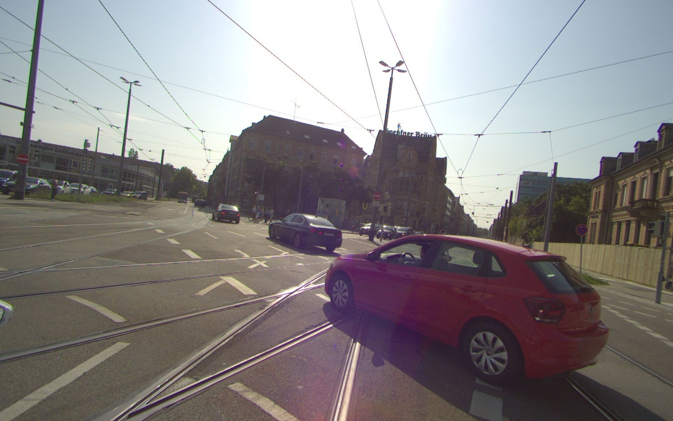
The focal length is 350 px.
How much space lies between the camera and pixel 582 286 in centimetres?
337

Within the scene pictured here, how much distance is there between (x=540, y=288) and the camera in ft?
11.2

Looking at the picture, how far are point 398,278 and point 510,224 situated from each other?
5450 cm

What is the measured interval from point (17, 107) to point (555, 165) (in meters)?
35.7

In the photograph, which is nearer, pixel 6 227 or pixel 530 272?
pixel 530 272

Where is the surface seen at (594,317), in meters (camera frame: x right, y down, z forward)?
(2.33, 0.85, 3.14)

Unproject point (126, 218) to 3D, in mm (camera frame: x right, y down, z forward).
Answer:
(-11441, -86, 18684)

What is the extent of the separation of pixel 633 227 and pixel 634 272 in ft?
63.7

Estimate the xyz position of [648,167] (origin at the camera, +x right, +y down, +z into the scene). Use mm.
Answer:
(29946, -4871, 33302)

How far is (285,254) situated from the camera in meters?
12.3

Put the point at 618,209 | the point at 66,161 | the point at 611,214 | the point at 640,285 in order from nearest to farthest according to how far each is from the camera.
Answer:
the point at 640,285
the point at 618,209
the point at 611,214
the point at 66,161

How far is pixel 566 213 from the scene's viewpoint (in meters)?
57.1

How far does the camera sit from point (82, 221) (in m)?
14.4

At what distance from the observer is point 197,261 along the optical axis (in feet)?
27.5

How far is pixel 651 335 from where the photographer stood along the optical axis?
23.7ft

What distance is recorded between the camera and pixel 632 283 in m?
19.8

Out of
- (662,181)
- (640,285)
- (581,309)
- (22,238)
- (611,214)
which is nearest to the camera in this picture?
(581,309)

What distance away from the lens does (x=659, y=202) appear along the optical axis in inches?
1217

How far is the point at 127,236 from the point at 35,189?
21.2m

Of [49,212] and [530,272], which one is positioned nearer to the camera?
[530,272]

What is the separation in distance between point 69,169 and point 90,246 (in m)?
71.2

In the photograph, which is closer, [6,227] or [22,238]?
[22,238]

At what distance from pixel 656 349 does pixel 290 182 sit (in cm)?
6520
